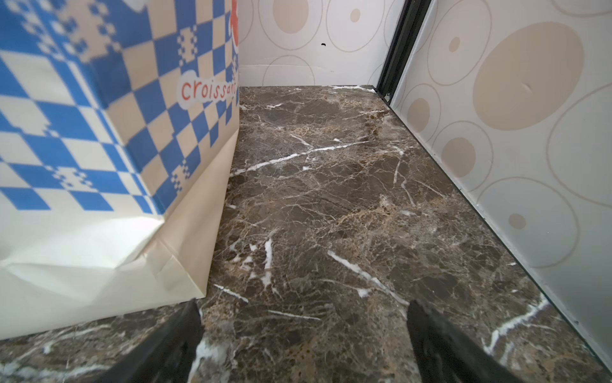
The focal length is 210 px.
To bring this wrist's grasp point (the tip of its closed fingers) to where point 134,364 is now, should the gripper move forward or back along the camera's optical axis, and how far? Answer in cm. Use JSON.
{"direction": "back", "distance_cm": 3.4}

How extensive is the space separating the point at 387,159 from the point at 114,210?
27.5cm

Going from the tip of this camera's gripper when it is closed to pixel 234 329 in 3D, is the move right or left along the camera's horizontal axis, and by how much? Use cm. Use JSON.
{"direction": "left", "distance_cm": 5.0}

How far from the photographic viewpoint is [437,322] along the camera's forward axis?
77mm

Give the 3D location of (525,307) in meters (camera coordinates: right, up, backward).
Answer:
(0.187, -0.092, -0.181)

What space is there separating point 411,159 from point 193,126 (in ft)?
0.883

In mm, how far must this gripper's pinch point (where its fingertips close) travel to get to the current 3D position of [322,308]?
78

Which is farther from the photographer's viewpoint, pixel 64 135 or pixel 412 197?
pixel 412 197

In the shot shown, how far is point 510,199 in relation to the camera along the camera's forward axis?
27.0 centimetres

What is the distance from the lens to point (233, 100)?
159 millimetres

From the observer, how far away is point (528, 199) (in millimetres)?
252

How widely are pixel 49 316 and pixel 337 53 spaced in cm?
46.9

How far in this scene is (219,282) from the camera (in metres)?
0.168

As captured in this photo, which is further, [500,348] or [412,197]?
[412,197]

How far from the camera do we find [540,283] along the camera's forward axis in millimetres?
247

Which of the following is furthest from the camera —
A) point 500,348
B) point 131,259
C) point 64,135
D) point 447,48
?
point 447,48

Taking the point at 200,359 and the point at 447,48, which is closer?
the point at 200,359

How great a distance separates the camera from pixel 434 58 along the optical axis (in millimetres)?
357

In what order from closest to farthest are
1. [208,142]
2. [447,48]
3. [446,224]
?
1. [208,142]
2. [446,224]
3. [447,48]

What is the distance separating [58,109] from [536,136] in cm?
37.9

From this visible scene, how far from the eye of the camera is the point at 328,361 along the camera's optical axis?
14.5cm

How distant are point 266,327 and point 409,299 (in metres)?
0.115

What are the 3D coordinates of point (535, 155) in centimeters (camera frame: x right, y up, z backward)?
(26.2, 3.7, -24.3)

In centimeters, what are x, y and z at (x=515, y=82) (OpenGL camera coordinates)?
(25.1, 11.9, -25.5)

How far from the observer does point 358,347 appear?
15.2cm

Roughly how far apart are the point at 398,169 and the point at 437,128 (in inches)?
6.14

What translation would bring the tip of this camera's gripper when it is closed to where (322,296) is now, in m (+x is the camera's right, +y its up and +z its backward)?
(0.014, -0.028, -0.075)
